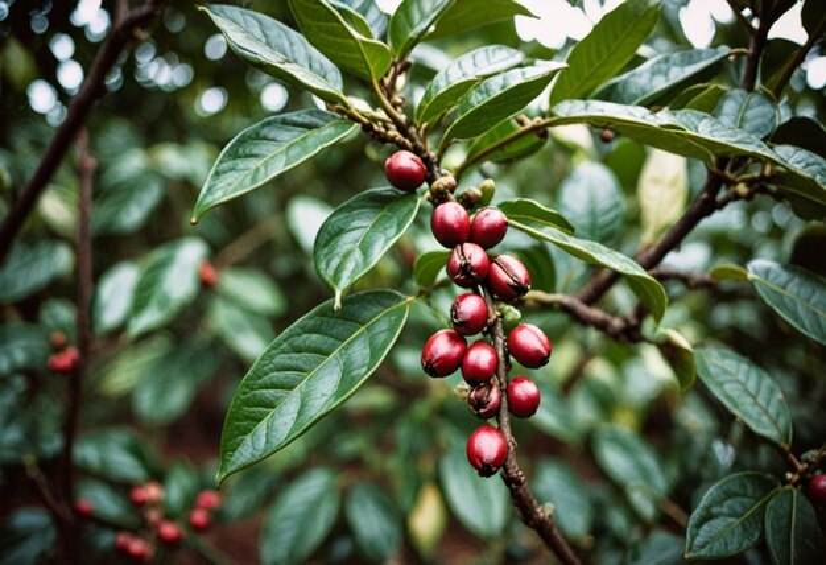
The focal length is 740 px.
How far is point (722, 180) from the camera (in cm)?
29.9
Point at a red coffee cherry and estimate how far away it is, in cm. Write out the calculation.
Location: (487, 450)
Edge pixels: (486, 424), (487, 475)
Span in pixels = √((487 - 486)² + (475 - 424)²) = 51 px
Real span ≈ 1.6 cm
Distance = focal length · real span / span in pixels = 740 · 1.6 / 51 = 23.2 cm
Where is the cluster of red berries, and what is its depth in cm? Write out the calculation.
Location: (478, 316)
Edge pixels: (414, 155), (504, 461)
Span in pixels = √((504 - 414)² + (461 - 155)²) = 319 px
Real span ≈ 10.3 cm
Distance = focal length · real span / span in pixels = 740 · 10.3 / 319 = 23.9 cm
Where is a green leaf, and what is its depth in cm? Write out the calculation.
Location: (309, 374)
Edge pixels: (218, 473), (397, 293)
Span in pixels = √((397 - 218)² + (473 - 293)²) = 254 px
Real span ≈ 8.5 cm
Distance = focal length · real span / span in pixels = 740 · 8.5 / 254 = 24.8 cm
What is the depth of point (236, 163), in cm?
24.7
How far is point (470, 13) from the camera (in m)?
0.29
